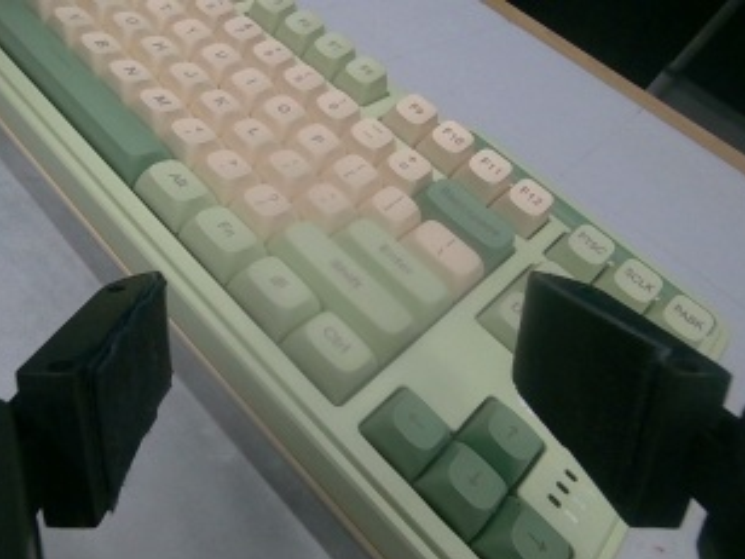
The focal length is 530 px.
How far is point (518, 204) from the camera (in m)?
0.19
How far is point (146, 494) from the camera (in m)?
0.13
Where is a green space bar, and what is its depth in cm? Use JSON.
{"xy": [114, 131], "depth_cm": 16.9}
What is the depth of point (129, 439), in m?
0.08
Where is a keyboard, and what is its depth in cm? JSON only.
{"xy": [342, 226], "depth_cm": 17.3}
